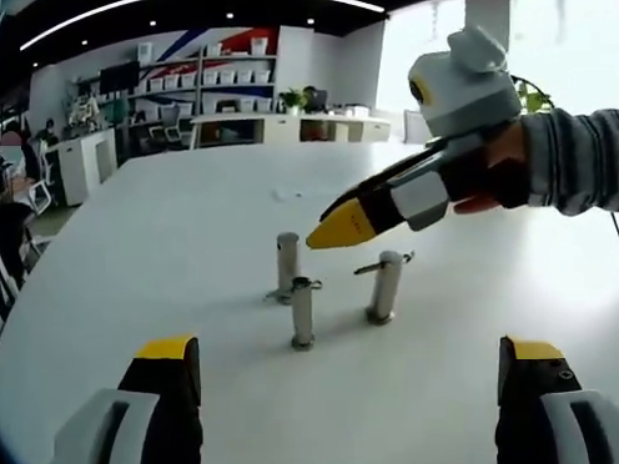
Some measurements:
What depth does the camera see the surface at (434, 186) at, in millimetres? A rough figure will do. Answer in JSON.

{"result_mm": 147}

What depth does the camera see the surface at (462, 260) at, in millimetres? A rough figure will do. Answer in JSON.

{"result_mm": 306}

What depth does the camera see the surface at (569, 242) at, in millimetres? A rough figure will do. Answer in JSON.

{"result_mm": 351}

What depth does the camera see the surface at (127, 308) at, in millimetres? A rough figure will do. Answer in JSON.

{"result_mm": 208}

What depth does the camera see the surface at (165, 287) at, in millimetres? A rough figure will do. Answer in JSON.

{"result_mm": 244}

What depth does the camera see the surface at (243, 94) at, in millimetres? A rough figure will do. Answer in JSON.

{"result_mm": 4440}

What depth would a depth sensor at the camera report for the surface at (206, 389), in millimetres? A rough figure will do. Answer in JSON.

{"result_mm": 152}

Calculate the distance from the surface at (243, 94) to the surface at (165, 287). [millimetres] A rough figure will do. Answer in JSON.

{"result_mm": 5093}

